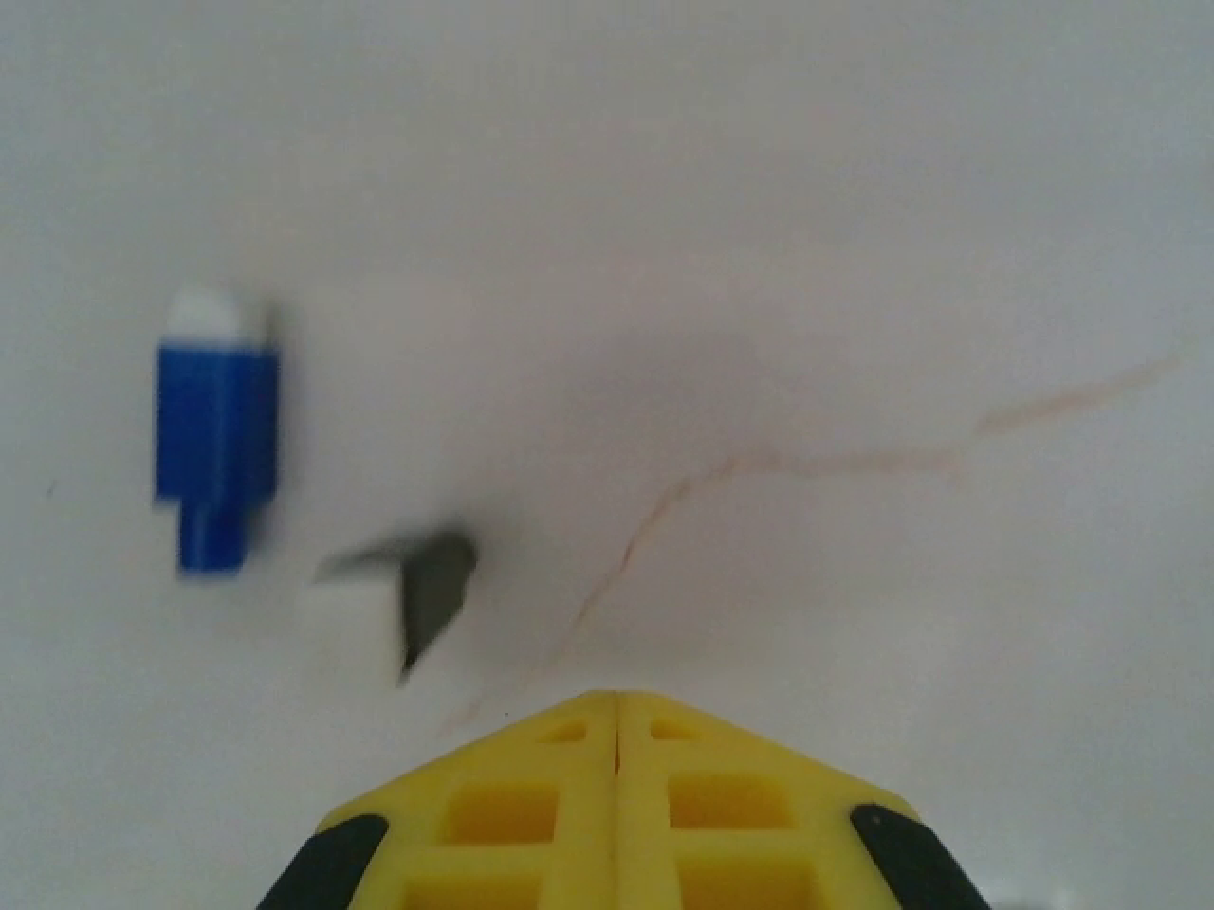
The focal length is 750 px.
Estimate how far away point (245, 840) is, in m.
0.120
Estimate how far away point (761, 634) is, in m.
0.112
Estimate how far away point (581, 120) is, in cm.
10.8
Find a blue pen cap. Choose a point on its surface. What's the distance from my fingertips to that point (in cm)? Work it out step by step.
Where the fingertips would meet: pixel (620, 731), depth ~ 9.4 cm
Blue pen cap: pixel (217, 364), depth ~ 10.2 cm
Forward = object depth - fingertip depth = 10.2 - 9.4 = 0.8 cm
Right of the fingertips ~ -5.5 cm
Down from the fingertips ~ -4.7 cm
Distance = sqrt(forward**2 + right**2 + down**2) = sqrt(0.8**2 + (-5.5)**2 + (-4.7)**2) = 7.3 cm
